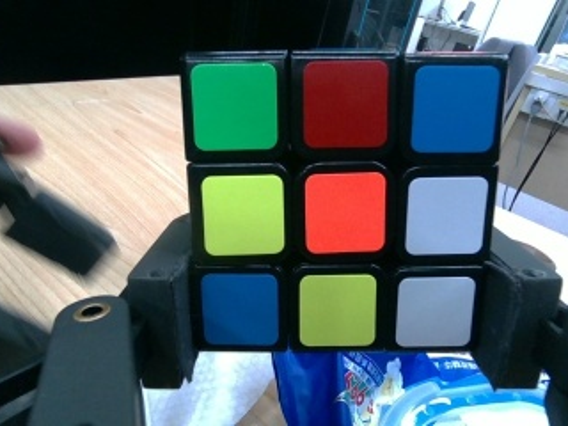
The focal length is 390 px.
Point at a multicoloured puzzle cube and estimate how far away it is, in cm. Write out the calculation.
Pixel: (343, 137)
Edges: (190, 201), (492, 201)
Size in pixels = 492 - 190 = 302 px
Physical size ≈ 5.6 cm
Depth = focal length × physical size / size in pixels = 390 × 5.6 / 302 = 7.2 cm
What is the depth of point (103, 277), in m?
0.226
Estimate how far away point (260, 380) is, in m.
0.190
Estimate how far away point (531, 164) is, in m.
1.347
